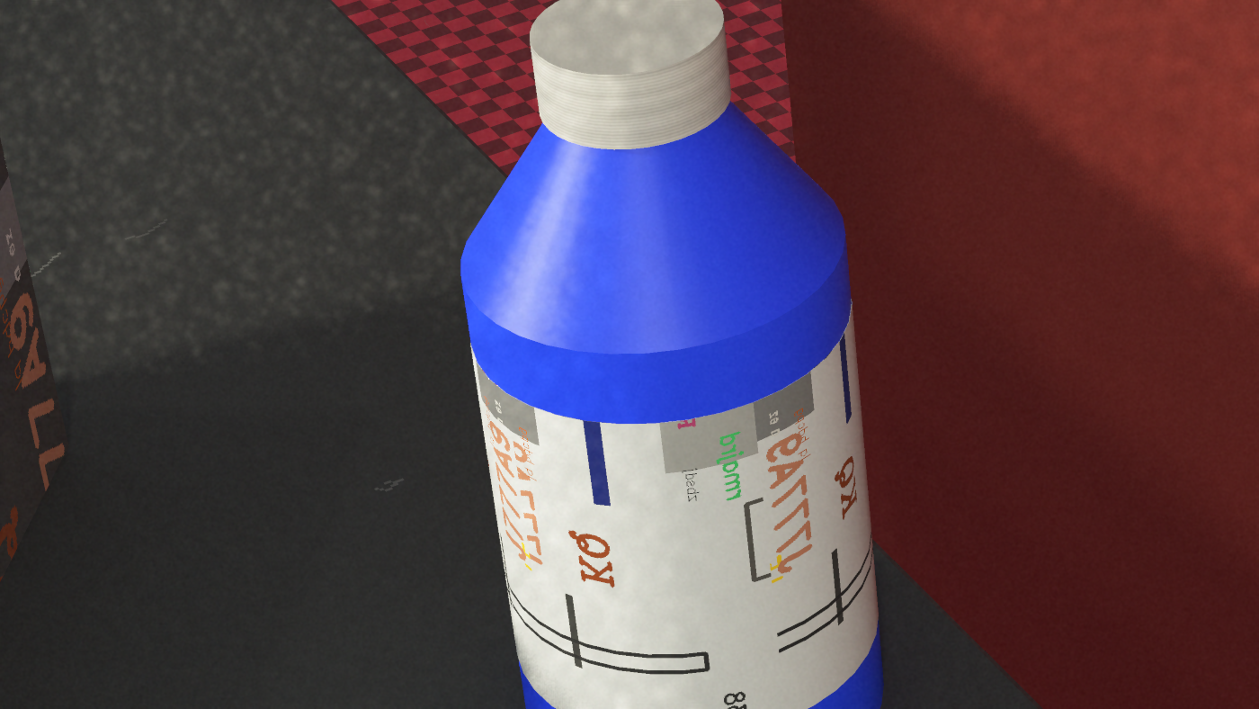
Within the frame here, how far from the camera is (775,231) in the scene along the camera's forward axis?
1.937 feet

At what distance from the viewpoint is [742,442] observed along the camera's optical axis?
59.4 cm

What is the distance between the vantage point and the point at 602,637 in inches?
24.25

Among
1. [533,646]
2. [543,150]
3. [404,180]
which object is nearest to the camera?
[543,150]

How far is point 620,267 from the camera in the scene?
58.3 cm

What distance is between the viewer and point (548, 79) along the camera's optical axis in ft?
1.909

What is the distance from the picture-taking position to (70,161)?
837 millimetres

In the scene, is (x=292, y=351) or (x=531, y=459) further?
(x=292, y=351)

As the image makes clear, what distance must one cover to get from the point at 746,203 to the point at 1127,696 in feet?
1.579

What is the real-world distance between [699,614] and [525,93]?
7.149 ft

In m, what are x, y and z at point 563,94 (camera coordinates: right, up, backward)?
(-0.010, 0.039, -0.580)

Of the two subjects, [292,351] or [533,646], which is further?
[292,351]

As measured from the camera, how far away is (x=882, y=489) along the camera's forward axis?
115.2 centimetres

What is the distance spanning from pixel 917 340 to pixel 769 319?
0.509 metres

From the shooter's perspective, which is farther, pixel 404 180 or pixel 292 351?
pixel 404 180

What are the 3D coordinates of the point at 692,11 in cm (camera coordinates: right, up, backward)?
(1.0, 5.3, -58.8)

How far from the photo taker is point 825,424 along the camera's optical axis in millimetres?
605

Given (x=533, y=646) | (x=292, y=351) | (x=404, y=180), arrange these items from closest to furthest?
(x=533, y=646)
(x=292, y=351)
(x=404, y=180)

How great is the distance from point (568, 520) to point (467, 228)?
19.9 cm

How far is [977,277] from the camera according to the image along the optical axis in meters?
1.040

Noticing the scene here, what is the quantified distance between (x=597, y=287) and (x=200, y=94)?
0.957 ft

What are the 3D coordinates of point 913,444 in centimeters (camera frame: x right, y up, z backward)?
(8.3, -2.6, -111.9)

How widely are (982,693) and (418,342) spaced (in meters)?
0.162
